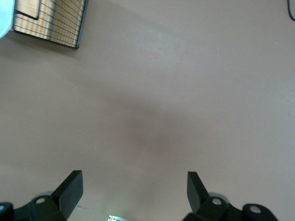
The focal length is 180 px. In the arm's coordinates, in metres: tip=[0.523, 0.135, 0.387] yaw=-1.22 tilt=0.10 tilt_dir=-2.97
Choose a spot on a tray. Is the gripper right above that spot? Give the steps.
Tray: at (50, 23)
Where the gripper would land: (146, 103)
Error right in the image ≈ -0.187 m
Error up in the image ≈ 0.195 m
Image right, in the arm's axes = (cos(yaw), sin(yaw)) = (cos(-1.22), sin(-1.22)) = (0.344, -0.939)
Image up, in the arm's axes = (-sin(yaw), cos(yaw)) = (0.939, 0.344)
Move = error right × image right + error up × image up = -0.187 × (0.344, -0.939) + 0.195 × (0.939, 0.344) = (0.119, 0.243) m
New position = tip + move = (0.523, 0.135) + (0.119, 0.243) = (0.642, 0.378) m
Length of the move = √(0.119² + 0.243²) = 0.271 m
Lined up (within 0.02 m)? 0.271 ≥ 0.02, so no
